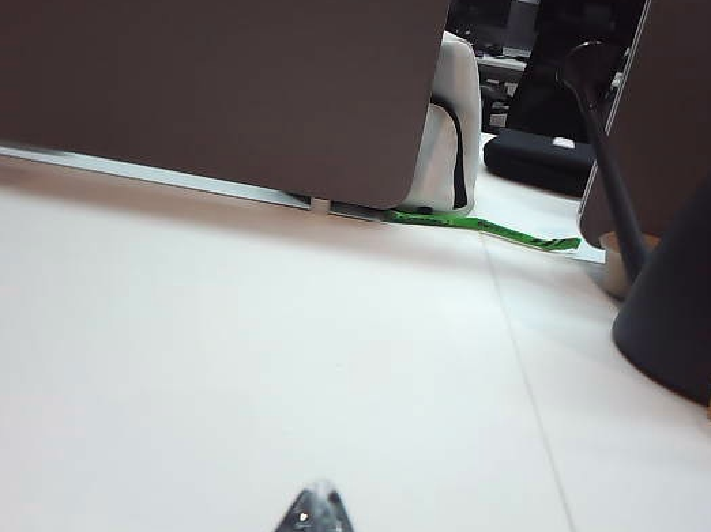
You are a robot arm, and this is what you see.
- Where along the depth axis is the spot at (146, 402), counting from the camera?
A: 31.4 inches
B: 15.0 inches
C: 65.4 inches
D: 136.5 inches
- B
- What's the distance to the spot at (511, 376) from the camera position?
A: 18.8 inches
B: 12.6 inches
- A
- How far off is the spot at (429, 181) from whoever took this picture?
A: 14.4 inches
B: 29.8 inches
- B
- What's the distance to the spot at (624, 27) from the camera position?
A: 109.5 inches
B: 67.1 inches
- A
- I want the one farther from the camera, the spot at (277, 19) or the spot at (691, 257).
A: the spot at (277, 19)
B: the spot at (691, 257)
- A
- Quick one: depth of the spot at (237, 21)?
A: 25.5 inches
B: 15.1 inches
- A
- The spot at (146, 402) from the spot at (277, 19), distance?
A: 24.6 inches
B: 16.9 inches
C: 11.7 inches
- B
